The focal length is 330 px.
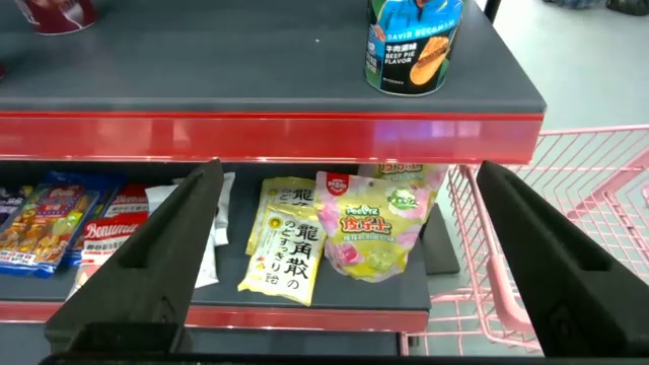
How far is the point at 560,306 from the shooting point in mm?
80

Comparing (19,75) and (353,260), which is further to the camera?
(353,260)

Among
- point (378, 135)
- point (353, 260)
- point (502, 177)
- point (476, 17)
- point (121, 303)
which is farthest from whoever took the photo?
point (353, 260)

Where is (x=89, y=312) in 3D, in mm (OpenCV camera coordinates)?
(-46, 26, 66)

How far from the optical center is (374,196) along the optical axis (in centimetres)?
50.1

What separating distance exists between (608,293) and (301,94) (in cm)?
22.2

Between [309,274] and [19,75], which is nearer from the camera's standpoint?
[19,75]

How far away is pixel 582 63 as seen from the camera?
2.11 metres

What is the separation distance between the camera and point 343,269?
1.939 feet

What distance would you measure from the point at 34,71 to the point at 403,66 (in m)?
0.32

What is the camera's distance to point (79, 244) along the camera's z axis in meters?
0.65

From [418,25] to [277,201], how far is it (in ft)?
1.70

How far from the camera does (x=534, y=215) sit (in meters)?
0.10

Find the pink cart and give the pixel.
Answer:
(587, 203)

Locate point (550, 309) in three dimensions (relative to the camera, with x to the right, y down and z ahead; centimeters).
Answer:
(5.8, 3.3, 8.4)

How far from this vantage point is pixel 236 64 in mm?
300

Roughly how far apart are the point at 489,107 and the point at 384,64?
0.274 ft

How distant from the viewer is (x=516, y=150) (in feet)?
0.84
